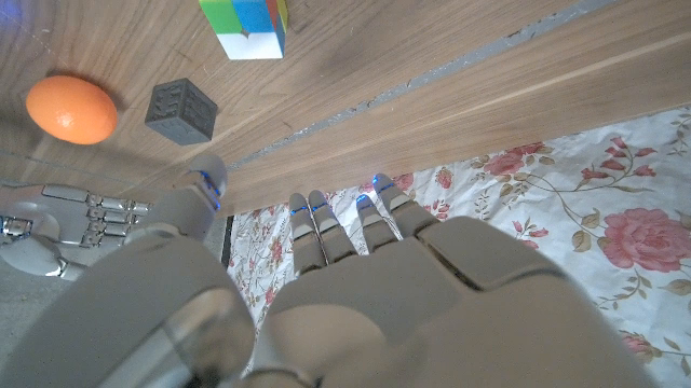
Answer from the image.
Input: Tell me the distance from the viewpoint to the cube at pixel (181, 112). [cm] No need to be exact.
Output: 30
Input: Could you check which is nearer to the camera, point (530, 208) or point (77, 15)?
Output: point (77, 15)
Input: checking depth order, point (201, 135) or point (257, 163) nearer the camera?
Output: point (201, 135)
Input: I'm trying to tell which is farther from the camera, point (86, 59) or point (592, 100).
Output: point (592, 100)
